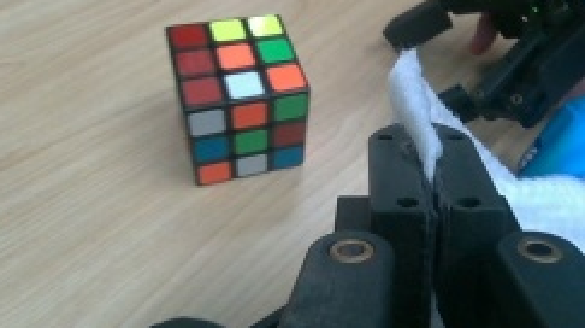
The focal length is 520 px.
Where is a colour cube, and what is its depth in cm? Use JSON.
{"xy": [239, 78], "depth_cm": 23.3}
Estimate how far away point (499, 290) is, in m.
0.07
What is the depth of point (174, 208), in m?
0.25
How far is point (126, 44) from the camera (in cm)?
31.2
